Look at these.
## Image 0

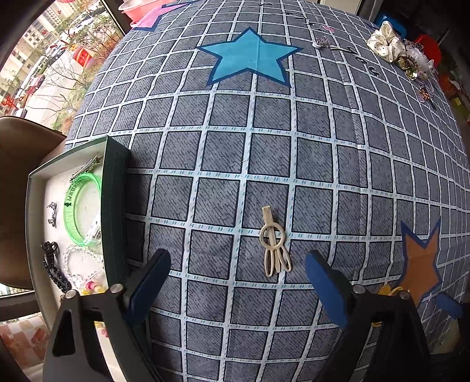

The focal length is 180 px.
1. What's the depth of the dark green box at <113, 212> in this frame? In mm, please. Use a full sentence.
From the lens, the dark green box at <113, 212> is about 129 millimetres away.
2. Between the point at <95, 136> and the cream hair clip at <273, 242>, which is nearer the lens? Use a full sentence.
In the comparison between the cream hair clip at <273, 242> and the point at <95, 136>, the closer to the camera is the cream hair clip at <273, 242>.
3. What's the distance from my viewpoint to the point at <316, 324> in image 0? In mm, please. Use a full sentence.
Relative to the camera, the point at <316, 324> in image 0 sits at a depth of 125 millimetres.
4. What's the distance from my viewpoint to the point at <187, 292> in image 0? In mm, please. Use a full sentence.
In camera coordinates, the point at <187, 292> in image 0 has a depth of 137 millimetres.
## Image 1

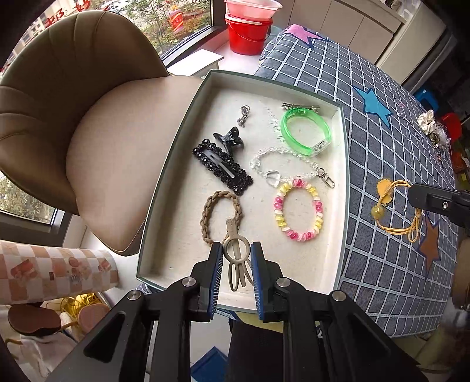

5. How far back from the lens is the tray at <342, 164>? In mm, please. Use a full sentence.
The camera is separated from the tray at <342, 164> by 208 millimetres.
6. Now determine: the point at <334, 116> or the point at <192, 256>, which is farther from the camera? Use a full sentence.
Given the point at <334, 116> and the point at <192, 256>, the farther one from the lens is the point at <334, 116>.
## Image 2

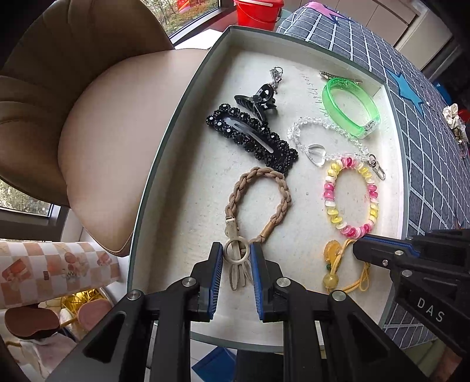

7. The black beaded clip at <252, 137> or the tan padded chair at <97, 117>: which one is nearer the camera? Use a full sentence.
Comparing the black beaded clip at <252, 137> and the tan padded chair at <97, 117>, the smaller distance from the camera belongs to the black beaded clip.
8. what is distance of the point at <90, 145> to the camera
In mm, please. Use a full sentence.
Measured from the camera, the point at <90, 145> is 275 millimetres away.
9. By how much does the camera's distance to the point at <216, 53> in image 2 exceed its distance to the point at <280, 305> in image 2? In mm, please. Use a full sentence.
From the viewpoint, the point at <216, 53> in image 2 is farther than the point at <280, 305> in image 2 by approximately 68 millimetres.
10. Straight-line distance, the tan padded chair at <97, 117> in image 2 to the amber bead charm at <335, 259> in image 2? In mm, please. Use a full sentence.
The distance of the tan padded chair at <97, 117> in image 2 from the amber bead charm at <335, 259> in image 2 is about 487 millimetres.
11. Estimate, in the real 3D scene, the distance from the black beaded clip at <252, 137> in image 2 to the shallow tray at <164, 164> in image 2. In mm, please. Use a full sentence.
The vector from the black beaded clip at <252, 137> in image 2 to the shallow tray at <164, 164> in image 2 has a length of 71 millimetres.
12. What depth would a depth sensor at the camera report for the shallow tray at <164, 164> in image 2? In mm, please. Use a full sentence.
The estimated depth of the shallow tray at <164, 164> in image 2 from the camera is 119 millimetres.
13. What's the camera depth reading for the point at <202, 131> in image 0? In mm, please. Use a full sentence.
The point at <202, 131> in image 0 appears at a camera distance of 152 millimetres.
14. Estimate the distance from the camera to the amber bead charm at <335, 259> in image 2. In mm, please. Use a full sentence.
The camera sees the amber bead charm at <335, 259> in image 2 at a depth of 128 millimetres.
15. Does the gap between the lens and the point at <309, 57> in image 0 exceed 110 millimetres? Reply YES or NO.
YES
